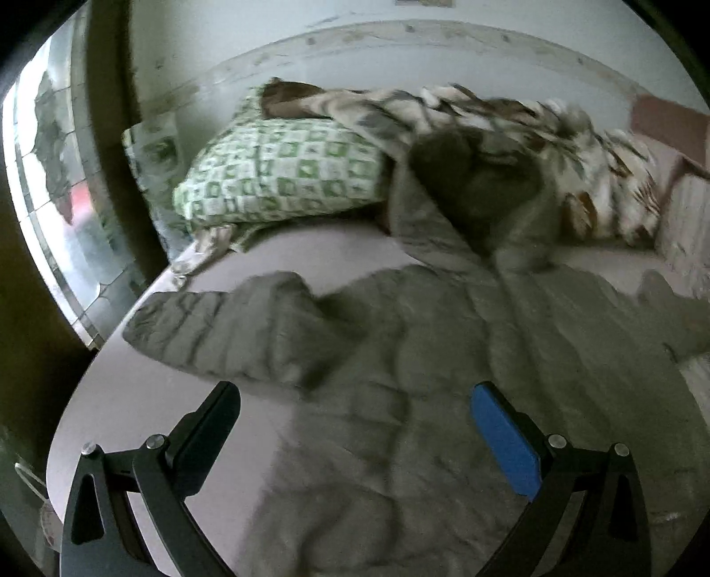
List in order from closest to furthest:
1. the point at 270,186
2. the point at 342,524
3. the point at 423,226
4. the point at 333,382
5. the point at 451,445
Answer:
the point at 342,524 → the point at 451,445 → the point at 333,382 → the point at 423,226 → the point at 270,186

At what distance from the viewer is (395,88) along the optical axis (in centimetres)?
56.9

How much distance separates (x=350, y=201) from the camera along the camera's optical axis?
46.6 centimetres

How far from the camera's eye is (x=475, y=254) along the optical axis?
0.364 meters

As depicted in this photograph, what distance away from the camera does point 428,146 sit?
13.41 inches

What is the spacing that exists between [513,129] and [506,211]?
0.251m

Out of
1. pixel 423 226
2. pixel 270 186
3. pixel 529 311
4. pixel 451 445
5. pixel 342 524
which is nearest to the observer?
pixel 342 524

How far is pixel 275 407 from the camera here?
0.254 m

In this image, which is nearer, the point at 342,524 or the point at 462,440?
the point at 342,524

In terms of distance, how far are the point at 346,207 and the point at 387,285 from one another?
208 mm

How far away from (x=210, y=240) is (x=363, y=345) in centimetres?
43.8

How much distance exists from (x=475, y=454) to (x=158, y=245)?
3.475ft

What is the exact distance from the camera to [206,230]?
53.2 cm

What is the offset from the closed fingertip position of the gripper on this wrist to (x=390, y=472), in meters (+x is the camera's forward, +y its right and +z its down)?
(0.030, 0.025, 0.082)

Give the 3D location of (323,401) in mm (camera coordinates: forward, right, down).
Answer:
(218, -26, 82)

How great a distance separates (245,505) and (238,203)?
0.504 metres

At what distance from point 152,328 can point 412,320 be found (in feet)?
1.282

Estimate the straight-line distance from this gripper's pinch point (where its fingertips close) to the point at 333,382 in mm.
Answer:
109

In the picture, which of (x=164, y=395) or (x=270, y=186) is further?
(x=270, y=186)

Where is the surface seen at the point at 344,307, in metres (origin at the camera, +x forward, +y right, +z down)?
(0.343, -0.013, 0.005)

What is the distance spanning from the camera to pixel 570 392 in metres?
0.188

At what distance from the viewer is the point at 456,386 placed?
0.215 m

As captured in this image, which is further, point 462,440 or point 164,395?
point 164,395

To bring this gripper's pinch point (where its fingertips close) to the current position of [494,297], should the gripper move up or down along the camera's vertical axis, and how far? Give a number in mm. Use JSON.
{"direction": "up", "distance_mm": 42}

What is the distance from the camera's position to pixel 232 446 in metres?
0.220

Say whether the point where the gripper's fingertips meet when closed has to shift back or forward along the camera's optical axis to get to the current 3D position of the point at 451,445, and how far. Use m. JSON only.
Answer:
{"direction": "forward", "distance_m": 0.040}

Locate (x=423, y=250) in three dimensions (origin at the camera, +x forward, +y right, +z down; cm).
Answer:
(37.9, 9.8, -7.4)
